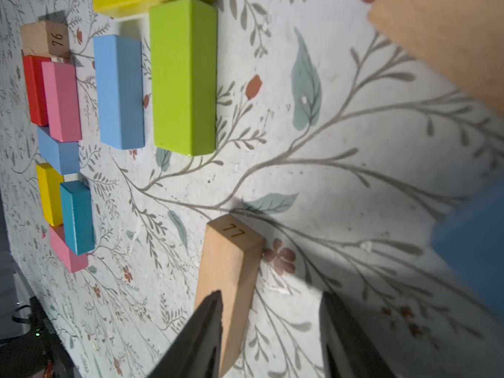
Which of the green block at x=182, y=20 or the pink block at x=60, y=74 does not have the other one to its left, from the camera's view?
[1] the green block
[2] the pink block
[2]
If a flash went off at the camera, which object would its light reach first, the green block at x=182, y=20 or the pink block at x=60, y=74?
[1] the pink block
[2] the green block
[2]
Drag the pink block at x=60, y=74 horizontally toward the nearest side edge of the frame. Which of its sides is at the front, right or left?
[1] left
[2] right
[1]
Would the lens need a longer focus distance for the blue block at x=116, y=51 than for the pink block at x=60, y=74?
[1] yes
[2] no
[2]
